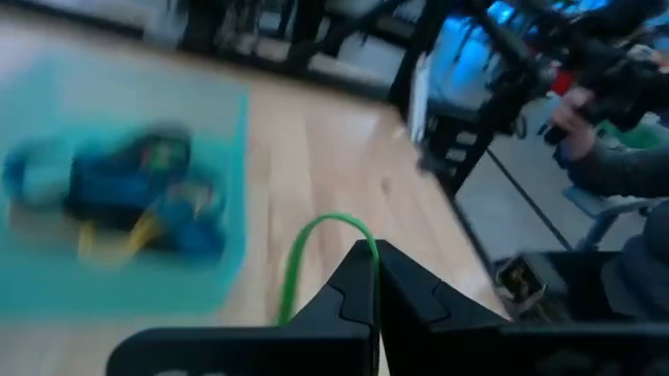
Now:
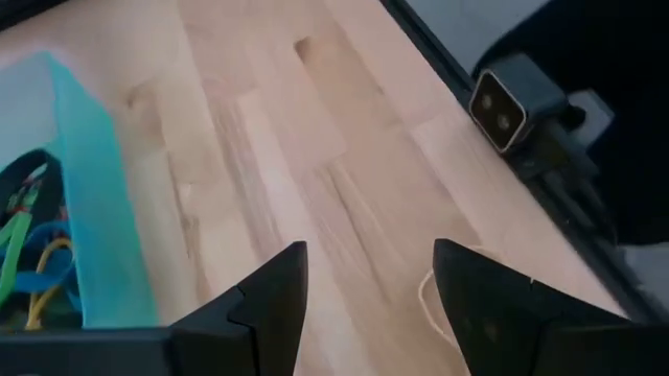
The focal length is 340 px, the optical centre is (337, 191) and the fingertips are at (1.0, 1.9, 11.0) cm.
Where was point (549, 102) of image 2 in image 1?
[559, 287]
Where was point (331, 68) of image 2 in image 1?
[404, 207]
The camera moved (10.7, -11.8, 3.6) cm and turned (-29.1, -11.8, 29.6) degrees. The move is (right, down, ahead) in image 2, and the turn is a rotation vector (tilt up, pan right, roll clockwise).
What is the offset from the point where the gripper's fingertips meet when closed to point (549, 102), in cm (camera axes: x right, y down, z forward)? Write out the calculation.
Match in image 1: (559, 287)
Lens distortion: small
Corrected for the turn = (559, 287) rotated by (29.1, 11.8, -29.6) degrees = (675, -63)
Parallax in y = -63 − 102 = -165 px
Pixels from centre = -63 − 191 = -254 px
Depth = (focal length × move down − pixels from centre × move ahead) / parallax = (340 × (-11.8) − (-254) × 3.6) / (-165) = (-4012 − (-914.4)) / (-165) = -3097.6 / (-165) = 18.8 cm
Right of the camera ≈ 11.9 cm
Down from the camera ≈ -5.0 cm
From the fingertips = (right, down, depth) − fingertips = (11.9, -5.0, 18.8) − (1.0, 1.9, 11.0) = (10.9, -6.9, 7.8) cm
Between the fingers? no
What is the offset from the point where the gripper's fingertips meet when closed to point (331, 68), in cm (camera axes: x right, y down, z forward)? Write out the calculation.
Match in image 1: (404, 207)
Lens distortion: small
Corrected for the turn = (404, 207) rotated by (29.1, 11.8, -29.6) degrees = (443, -42)
Parallax in x = 443 − 331 = 112 px
Pixels from centre = 443 − 337 = 106 px
Depth = (focal length × move right − pixels from centre × move ahead) / parallax = (340 × 10.7 − 106 × 3.6) / 112 = (3638 − 381.6) / 112 = 3256.4 / 112 = 29.1 cm
Right of the camera = (x − centre x) × depth / focal length = (331 − 337) × 29.1 / 340 = -0.5 cm
Down from the camera = (y − centre y) × depth / focal length = (68 − 191) × 29.1 / 340 = -10.5 cm
From the fingertips = (right, down, depth) − fingertips = (-0.5, -10.5, 29.1) − (1.0, 1.9, 11.0) = (-1.5, -12.4, 18.1) cm
Between the fingers? no
